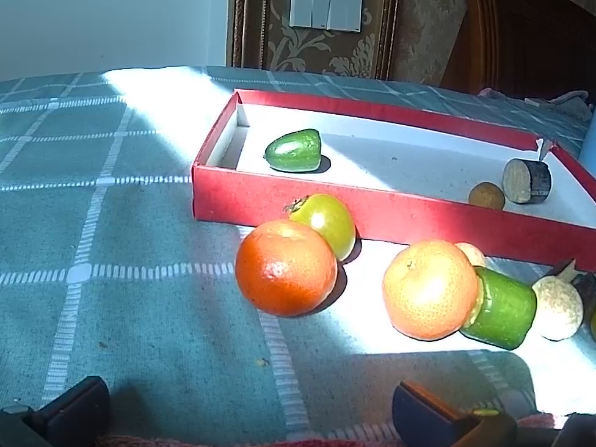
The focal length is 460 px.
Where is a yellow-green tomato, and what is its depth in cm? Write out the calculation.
Pixel: (323, 212)
Endpoints: (302, 198), (354, 243)
Span in pixels = √((354 − 302)² + (243 − 198)²) = 69 px
True span ≈ 3.5 cm
Distance = focal length × true span ÷ span in pixels = 460 × 3.5 ÷ 69 = 23.3 cm
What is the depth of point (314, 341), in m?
0.189
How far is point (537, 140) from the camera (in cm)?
37.6
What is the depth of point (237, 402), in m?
0.161
